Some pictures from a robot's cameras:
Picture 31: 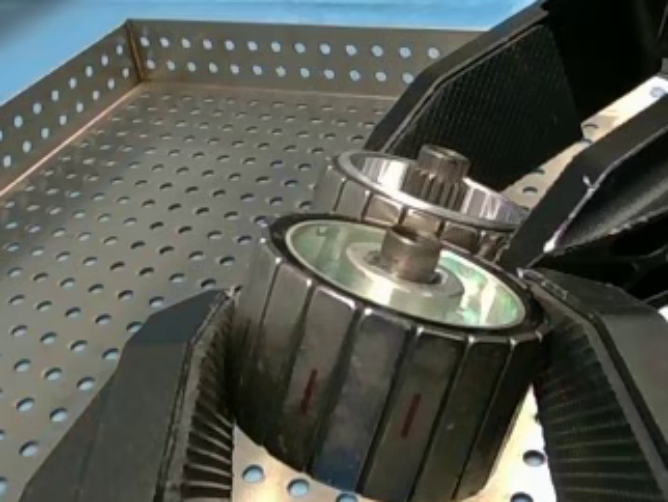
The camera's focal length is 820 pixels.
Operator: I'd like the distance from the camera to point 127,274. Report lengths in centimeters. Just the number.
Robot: 33
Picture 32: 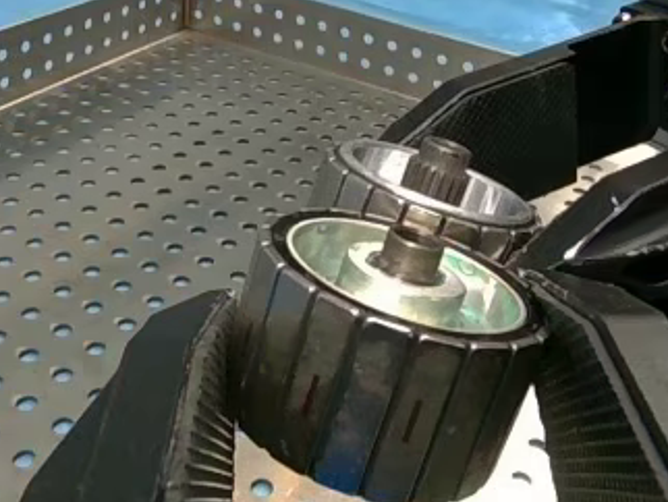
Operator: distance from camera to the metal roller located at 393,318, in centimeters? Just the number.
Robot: 8
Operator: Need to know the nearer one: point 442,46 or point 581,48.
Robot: point 581,48
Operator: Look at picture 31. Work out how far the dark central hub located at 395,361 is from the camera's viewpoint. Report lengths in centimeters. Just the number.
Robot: 8
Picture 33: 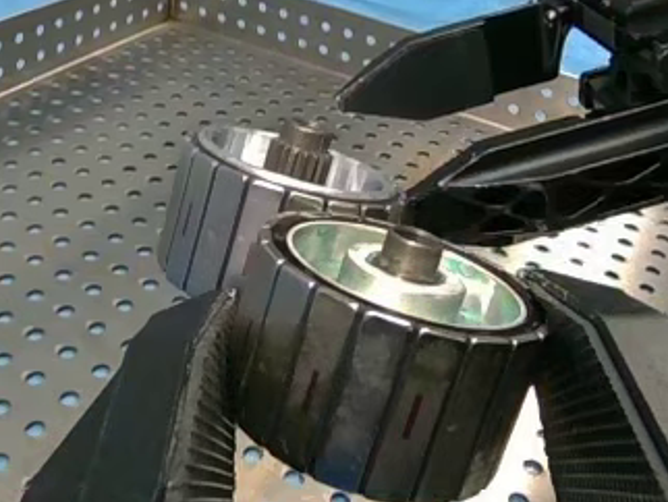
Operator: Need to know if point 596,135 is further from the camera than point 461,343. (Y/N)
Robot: Y.
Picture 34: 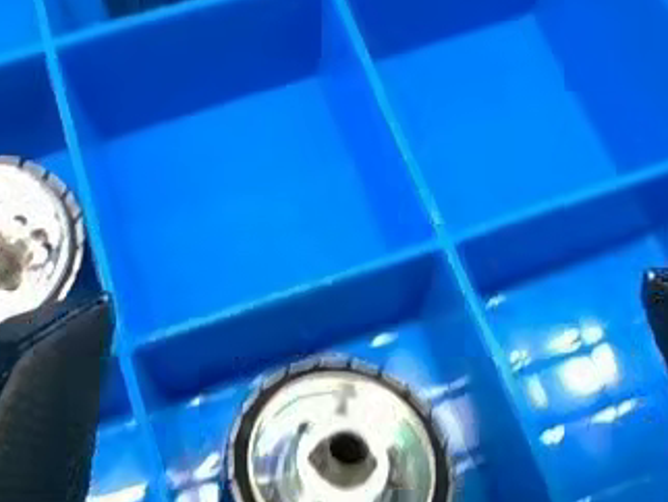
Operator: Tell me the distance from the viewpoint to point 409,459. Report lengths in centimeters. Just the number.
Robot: 15
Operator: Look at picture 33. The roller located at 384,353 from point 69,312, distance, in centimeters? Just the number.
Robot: 23
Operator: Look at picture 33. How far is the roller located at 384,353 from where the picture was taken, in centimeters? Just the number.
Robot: 8
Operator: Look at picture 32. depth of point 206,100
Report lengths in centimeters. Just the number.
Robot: 42
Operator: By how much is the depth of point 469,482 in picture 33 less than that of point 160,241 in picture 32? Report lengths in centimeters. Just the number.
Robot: 23
